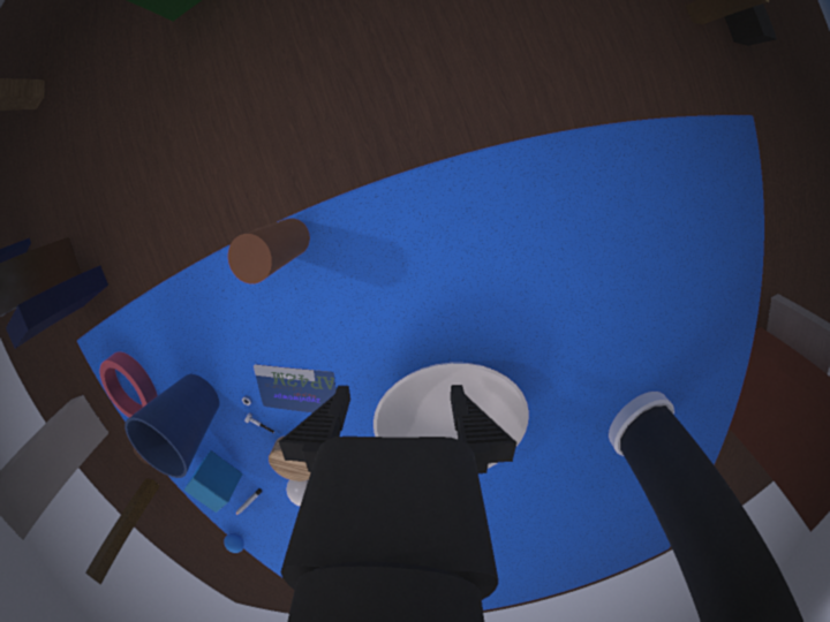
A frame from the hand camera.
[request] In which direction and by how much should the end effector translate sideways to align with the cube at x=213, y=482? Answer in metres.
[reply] Left by 0.249 m.
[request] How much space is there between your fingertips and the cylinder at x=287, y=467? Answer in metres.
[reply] 0.224 m.
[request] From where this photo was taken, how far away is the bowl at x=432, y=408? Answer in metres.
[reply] 0.308 m.
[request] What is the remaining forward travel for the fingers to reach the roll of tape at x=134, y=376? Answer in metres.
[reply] 0.082 m.
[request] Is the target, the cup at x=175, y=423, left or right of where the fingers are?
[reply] Left.
